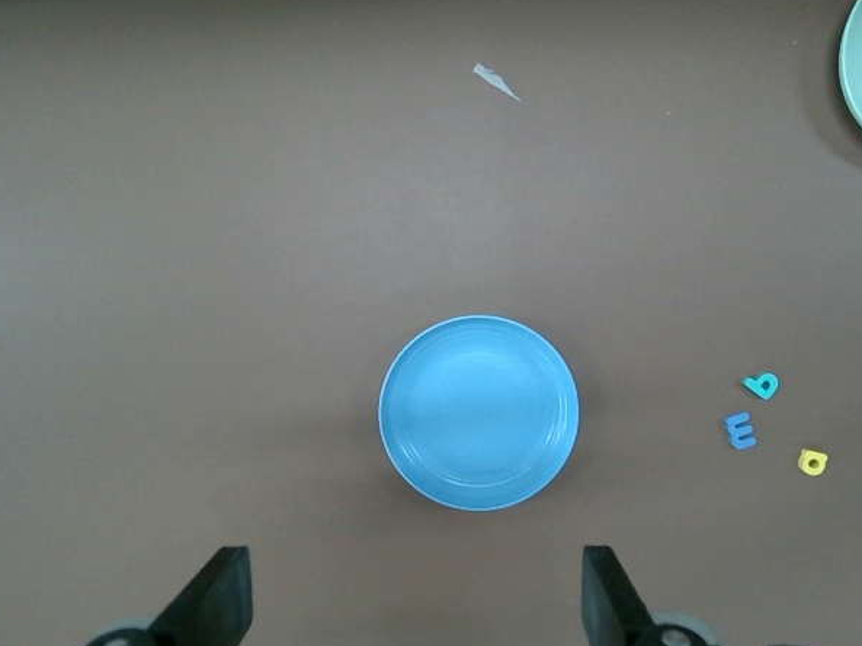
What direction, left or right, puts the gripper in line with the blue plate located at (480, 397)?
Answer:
Right.
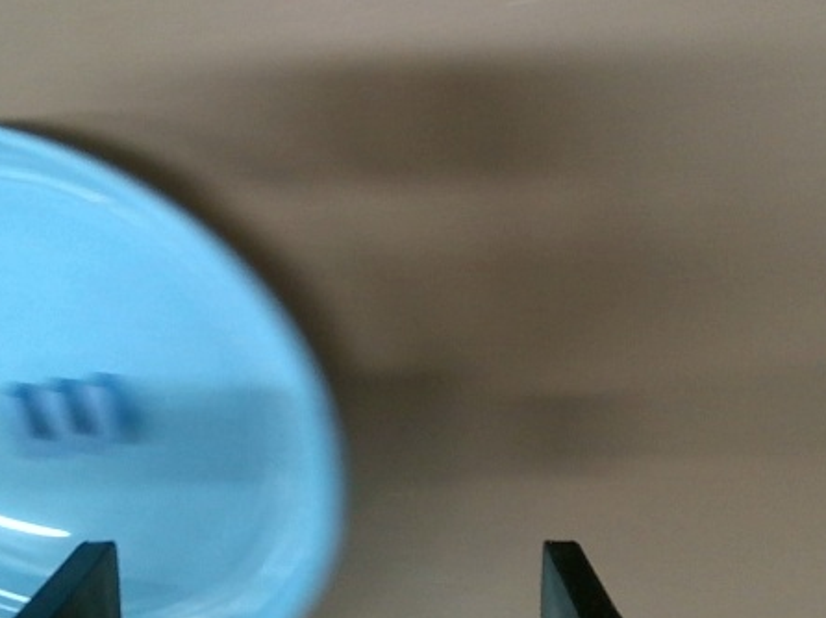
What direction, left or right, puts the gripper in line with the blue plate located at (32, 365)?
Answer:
Left.
